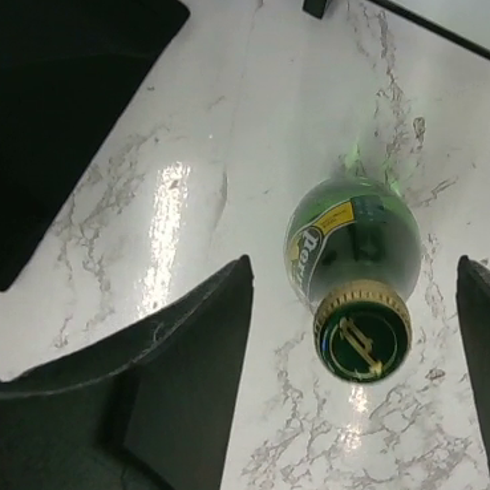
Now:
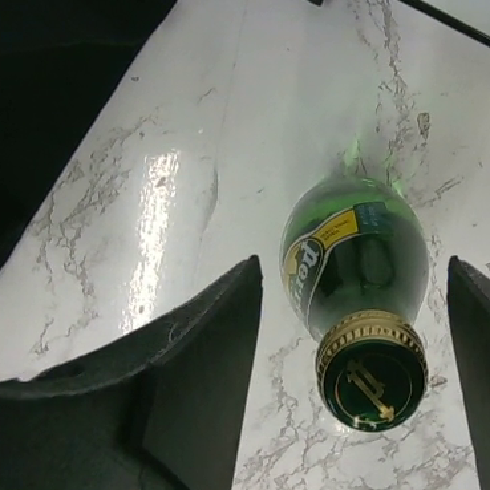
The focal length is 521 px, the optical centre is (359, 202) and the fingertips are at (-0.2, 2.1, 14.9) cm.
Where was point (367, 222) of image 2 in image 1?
[362, 211]
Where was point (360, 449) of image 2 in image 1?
[362, 441]
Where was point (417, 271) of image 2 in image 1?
[407, 252]
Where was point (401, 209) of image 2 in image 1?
[396, 203]
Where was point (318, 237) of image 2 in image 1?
[317, 225]
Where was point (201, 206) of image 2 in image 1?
[211, 207]
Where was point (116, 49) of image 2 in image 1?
[132, 60]
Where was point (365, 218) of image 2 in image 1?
[361, 208]
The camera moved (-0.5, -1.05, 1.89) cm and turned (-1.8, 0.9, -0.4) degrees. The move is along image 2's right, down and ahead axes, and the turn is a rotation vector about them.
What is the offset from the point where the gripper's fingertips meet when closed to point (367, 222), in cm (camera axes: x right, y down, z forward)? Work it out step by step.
Match in image 1: (362, 211)
Lens distortion: small
With the camera's turn undone = (362, 211) rotated by (1.8, -0.9, 0.4) degrees = (354, 195)
Shift in y = 195 - 222 = -27 px
Pixels from centre = 195 - 202 = -7 px
Depth = (focal length × move down - pixels from centre × move ahead) / shift = (521 × (-1.05) - (-7) × 1.89) / (-27) = (-547.05 - (-13.23)) / (-27) = -533.82 / (-27) = 19.8 cm
Right of the camera = (x - centre x) × depth / focal length = (367 - 359) × 19.8 / 521 = 0.3 cm
Down from the camera = (y - centre y) × depth / focal length = (222 - 202) × 19.8 / 521 = 0.8 cm
From the fingertips = (right, down, depth) - fingertips = (0.3, 0.8, 19.8) - (-0.2, 2.1, 14.9) = (0.5, -1.3, 4.9) cm
If I closed now, would that point be between the fingertips? no
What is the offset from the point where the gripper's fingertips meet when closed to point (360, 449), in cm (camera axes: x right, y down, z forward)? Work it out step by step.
Match in image 1: (362, 441)
Lens distortion: small
With the camera's turn undone = (362, 441) rotated by (1.8, -0.9, 0.4) degrees = (352, 421)
Shift in y = 421 - 449 = -28 px
Pixels from centre = 421 - 202 = 219 px
Depth = (focal length × move down - pixels from centre × move ahead) / shift = (521 × (-1.05) - 219 × 1.89) / (-28) = (-547.05 - 413.91) / (-28) = -960.96 / (-28) = 34.3 cm
Right of the camera = (x - centre x) × depth / focal length = (360 - 359) × 34.3 / 521 = 0.1 cm
Down from the camera = (y - centre y) × depth / focal length = (449 - 202) × 34.3 / 521 = 16.3 cm
From the fingertips = (right, down, depth) - fingertips = (0.1, 16.3, 34.3) - (-0.2, 2.1, 14.9) = (0.3, 14.2, 19.4) cm
If I closed now, would that point be between the fingertips? no
